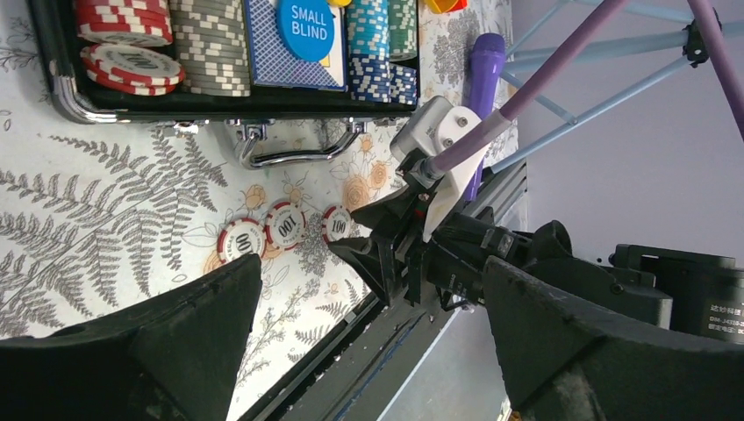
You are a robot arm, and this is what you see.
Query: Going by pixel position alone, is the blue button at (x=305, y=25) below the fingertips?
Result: No
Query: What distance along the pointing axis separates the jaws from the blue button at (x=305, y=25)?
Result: Approximately 189 millimetres
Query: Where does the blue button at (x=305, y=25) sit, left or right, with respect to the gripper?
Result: Left
